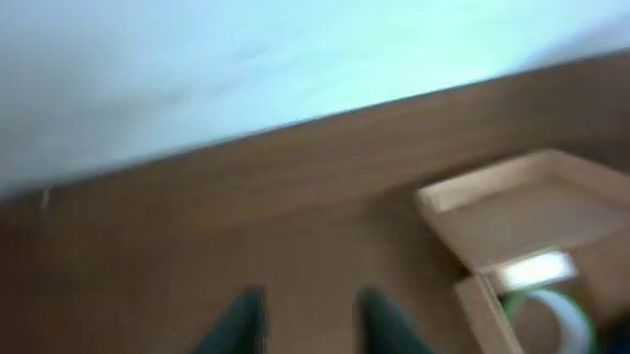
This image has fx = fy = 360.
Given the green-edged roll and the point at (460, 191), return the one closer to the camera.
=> the green-edged roll
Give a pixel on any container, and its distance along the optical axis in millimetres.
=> (515, 215), 430 mm
